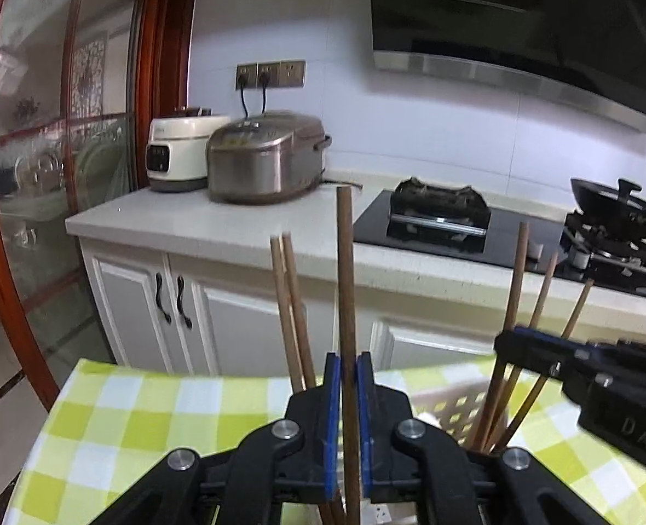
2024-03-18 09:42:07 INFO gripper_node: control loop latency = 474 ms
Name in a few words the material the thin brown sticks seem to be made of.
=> Wood or bamboo
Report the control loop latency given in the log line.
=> 474 ms
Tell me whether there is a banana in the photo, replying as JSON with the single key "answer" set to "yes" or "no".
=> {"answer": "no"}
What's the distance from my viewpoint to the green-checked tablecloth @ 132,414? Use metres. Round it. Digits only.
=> 0.32
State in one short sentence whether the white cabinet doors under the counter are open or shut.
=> The white cabinet doors are shut.
